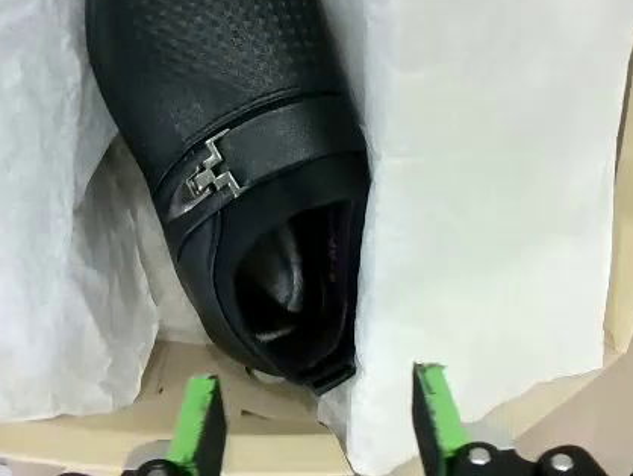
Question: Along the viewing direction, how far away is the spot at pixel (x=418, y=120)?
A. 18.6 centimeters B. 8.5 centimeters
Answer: A. 18.6 centimeters

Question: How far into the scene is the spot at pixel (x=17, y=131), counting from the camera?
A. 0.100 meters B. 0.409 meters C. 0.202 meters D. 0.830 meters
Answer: C. 0.202 meters

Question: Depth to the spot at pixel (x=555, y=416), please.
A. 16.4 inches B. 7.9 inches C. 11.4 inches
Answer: A. 16.4 inches

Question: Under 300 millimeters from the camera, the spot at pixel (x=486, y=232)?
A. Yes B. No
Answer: A. Yes

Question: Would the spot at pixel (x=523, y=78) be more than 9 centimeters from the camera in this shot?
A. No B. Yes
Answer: B. Yes

